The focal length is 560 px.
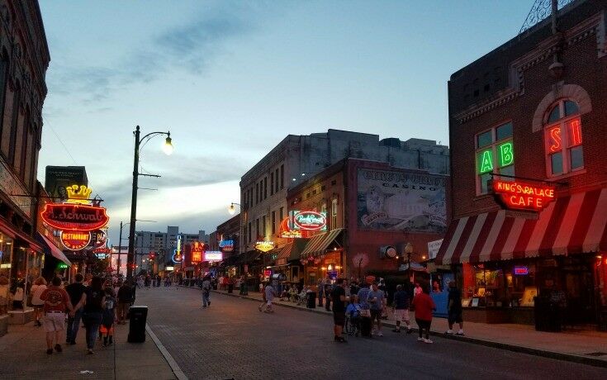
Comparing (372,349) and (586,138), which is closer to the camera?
(372,349)

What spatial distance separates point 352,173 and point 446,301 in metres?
14.6

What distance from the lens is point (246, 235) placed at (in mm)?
60250

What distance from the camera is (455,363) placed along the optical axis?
12.3 meters

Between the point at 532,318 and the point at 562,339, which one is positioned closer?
the point at 562,339

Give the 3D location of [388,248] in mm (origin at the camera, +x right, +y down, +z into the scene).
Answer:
(5572, 3814, 36594)

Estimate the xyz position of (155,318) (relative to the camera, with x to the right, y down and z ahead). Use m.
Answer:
(-6.41, 5.57, 24.22)

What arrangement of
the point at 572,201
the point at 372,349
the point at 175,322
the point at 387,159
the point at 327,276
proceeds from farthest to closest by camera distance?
the point at 387,159 → the point at 327,276 → the point at 175,322 → the point at 572,201 → the point at 372,349

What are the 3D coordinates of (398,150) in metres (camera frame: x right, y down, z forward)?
(9.33, -3.86, 54.91)

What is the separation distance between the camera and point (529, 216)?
58.0ft

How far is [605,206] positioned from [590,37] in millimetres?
5698

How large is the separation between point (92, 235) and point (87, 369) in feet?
86.6

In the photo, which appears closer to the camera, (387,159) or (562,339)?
(562,339)

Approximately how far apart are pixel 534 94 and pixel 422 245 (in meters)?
19.8

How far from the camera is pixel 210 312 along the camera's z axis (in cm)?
2745

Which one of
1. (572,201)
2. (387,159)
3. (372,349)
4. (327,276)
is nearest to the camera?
(372,349)

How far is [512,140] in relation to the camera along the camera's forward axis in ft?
70.4

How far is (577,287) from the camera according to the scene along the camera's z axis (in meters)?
18.8

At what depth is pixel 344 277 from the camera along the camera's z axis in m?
36.4

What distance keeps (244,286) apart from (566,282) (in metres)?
31.4

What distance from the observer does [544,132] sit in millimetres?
19812

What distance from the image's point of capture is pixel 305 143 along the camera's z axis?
49906 mm

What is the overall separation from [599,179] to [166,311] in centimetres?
2061
